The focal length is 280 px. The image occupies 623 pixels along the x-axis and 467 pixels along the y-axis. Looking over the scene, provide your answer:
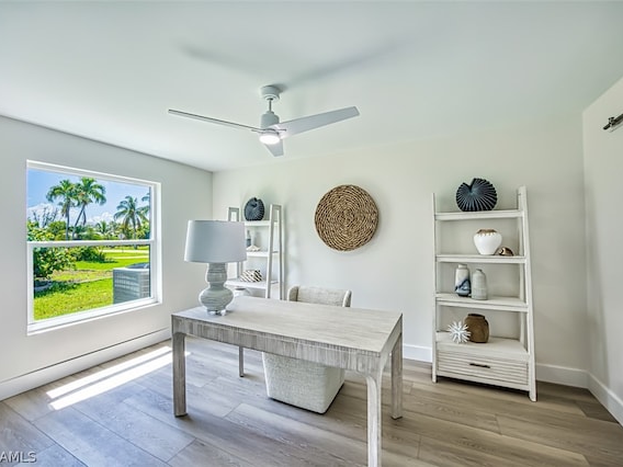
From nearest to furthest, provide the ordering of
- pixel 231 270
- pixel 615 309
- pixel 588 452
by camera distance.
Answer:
1. pixel 588 452
2. pixel 615 309
3. pixel 231 270

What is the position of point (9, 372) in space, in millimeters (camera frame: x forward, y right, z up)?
(2357, -2542, -1167)

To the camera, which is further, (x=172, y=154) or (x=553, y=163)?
(x=172, y=154)

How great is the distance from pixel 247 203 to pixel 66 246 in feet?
6.60

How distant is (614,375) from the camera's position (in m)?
2.06

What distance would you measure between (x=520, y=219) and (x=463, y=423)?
1.76 meters

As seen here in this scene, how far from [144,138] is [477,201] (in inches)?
132

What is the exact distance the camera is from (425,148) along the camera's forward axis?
9.95ft

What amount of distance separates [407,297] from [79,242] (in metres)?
3.50

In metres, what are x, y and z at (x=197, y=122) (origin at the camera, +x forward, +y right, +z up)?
(2.51, -1.01, 0.99)

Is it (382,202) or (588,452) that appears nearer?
(588,452)

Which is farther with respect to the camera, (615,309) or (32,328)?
(32,328)

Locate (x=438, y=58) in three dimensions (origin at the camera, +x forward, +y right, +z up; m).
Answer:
(1.65, 0.73, 1.01)

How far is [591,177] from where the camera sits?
233 cm

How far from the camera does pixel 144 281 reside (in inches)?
141

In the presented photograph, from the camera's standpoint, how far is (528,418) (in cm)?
206

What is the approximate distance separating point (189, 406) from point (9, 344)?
165cm

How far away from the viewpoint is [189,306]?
4.04 m

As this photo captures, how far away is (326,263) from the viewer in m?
3.54

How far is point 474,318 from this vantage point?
8.46 ft

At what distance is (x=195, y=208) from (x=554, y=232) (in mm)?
4191

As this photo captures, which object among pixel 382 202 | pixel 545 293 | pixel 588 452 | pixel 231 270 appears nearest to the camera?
pixel 588 452

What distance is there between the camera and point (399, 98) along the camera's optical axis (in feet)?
6.97
